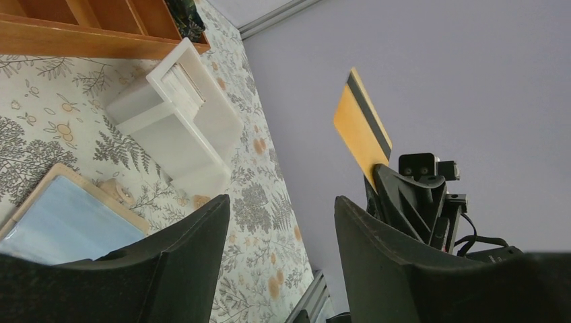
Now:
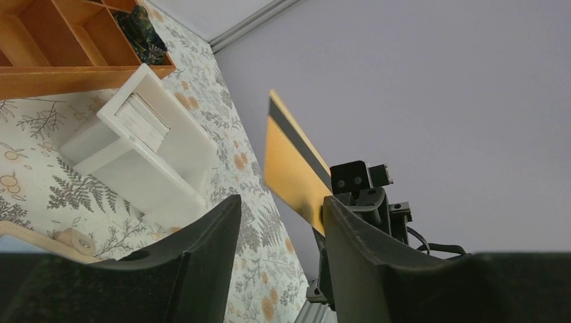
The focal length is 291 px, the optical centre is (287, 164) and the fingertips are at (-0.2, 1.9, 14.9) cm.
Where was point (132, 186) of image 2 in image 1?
[165, 151]
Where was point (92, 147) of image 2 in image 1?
[136, 109]
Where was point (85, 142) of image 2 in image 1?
[130, 104]
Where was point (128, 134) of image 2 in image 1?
[171, 99]
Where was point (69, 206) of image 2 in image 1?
[110, 160]
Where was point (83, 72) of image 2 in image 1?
[133, 39]
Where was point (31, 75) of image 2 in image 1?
[92, 36]
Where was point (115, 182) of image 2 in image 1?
[150, 145]
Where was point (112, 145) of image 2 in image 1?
[154, 108]
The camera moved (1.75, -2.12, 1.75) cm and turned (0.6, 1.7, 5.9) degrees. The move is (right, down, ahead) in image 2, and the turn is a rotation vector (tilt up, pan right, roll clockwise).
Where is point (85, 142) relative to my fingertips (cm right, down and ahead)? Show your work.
In image 1: (130, 104)
Lens distortion: small
Without the rotation = (130, 104) rotated by (-0.6, -1.7, -5.9) degrees = (114, 123)
Shift in x = 114 - 85 = 29 px
Pixels from centre = 114 - 287 = -173 px
Depth = (focal length * move right - pixels from centre * move ahead) / shift = (291 * 1.75 - (-173) * 1.75) / 29 = (509.25 - (-302.75)) / 29 = 812 / 29 = 28.0 cm
Right of the camera ~ -19.7 cm
Down from the camera ~ -2.1 cm
Offset = (right, down, depth) - fingertips = (-19.7, -2.1, 28.0) - (-0.2, 1.9, 14.9) = (-19.5, -4.0, 13.1) cm
Would the fingertips close on that exact spot? no
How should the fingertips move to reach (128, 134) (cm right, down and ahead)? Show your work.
In image 1: (171, 99)
Lens distortion: small
Without the rotation = (171, 99) rotated by (-0.6, -1.7, -5.9) degrees = (155, 114)
Shift in x = 155 - 128 = 27 px
Pixels from centre = 155 - 287 = -132 px
Depth = (focal length * move right - pixels from centre * move ahead) / shift = (291 * 1.75 - (-132) * 1.75) / 27 = (509.25 - (-231)) / 27 = 740.25 / 27 = 27.4 cm
Right of the camera = (x - centre x) * depth / focal length = (128 - 287) * 27.4 / 291 = -15.0 cm
Down from the camera = (y - centre y) * depth / focal length = (134 - 164) * 27.4 / 291 = -2.8 cm
Offset = (right, down, depth) - fingertips = (-15.0, -2.8, 27.4) - (-0.2, 1.9, 14.9) = (-14.8, -4.7, 12.5) cm
Would the fingertips close on that exact spot? no
